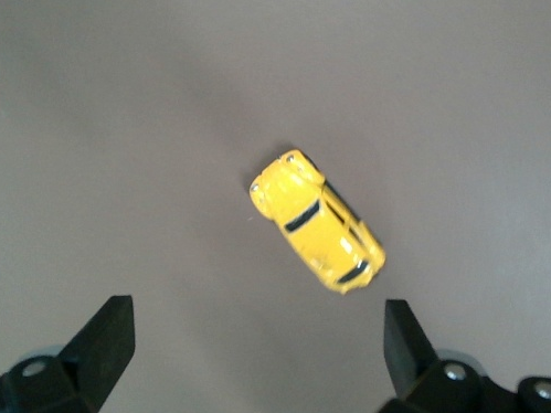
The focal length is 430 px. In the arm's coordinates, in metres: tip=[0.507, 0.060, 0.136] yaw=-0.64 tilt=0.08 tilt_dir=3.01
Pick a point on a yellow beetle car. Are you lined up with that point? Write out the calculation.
Yellow beetle car: pixel (292, 193)
Going straight down, the gripper lands at: (284, 217)
Offset right in the picture ≈ 0.005 m
Offset up in the picture ≈ 0.015 m
Picture right, in the arm's axes = (cos(yaw), sin(yaw)) = (cos(-0.64), sin(-0.64)) = (0.802, -0.597)
Picture up, in the arm's axes = (-sin(yaw), cos(yaw)) = (0.597, 0.802)
Move = offset right · picture right + offset up · picture up = 0.005 · (0.802, -0.597) + 0.015 · (0.597, 0.802) = (0.013, 0.009) m
Goal = tip + move = (0.507, 0.060) + (0.013, 0.009) = (0.520, 0.069) m
Length of the move = √(0.013² + 0.009²) = 0.016 m
Lined up (within 0.02 m)? 0.016 < 0.02, so yes
